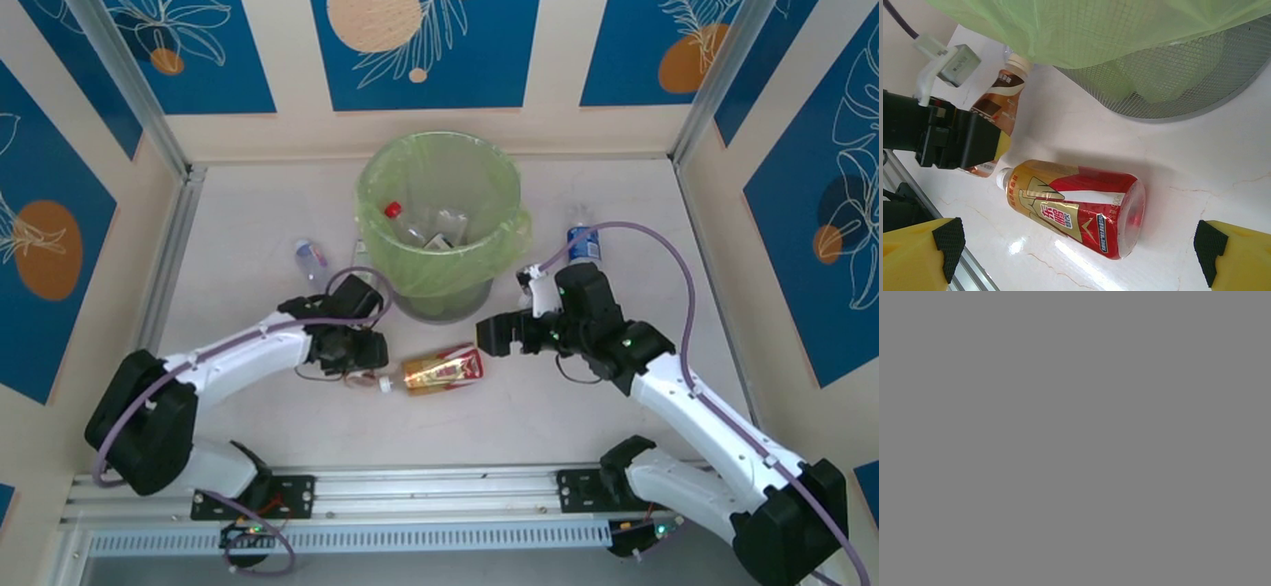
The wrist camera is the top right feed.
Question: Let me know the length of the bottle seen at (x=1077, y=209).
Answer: 0.144 meters.

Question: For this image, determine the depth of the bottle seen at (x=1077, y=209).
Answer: 0.204 meters.

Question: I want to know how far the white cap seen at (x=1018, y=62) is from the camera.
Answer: 0.310 meters.

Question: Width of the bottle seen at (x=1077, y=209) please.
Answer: 0.068 meters.

